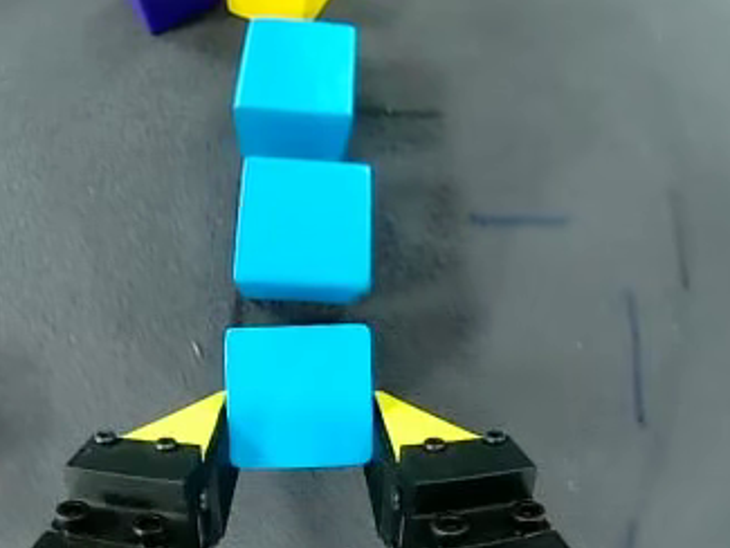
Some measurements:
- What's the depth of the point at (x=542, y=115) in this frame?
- 15.6cm.
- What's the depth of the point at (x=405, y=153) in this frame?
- 14.3cm.
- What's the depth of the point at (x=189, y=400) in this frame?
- 11.9cm.
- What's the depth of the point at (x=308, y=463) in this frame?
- 9.1cm.
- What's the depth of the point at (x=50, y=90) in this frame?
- 12.8cm.
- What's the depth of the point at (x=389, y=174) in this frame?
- 14.1cm.
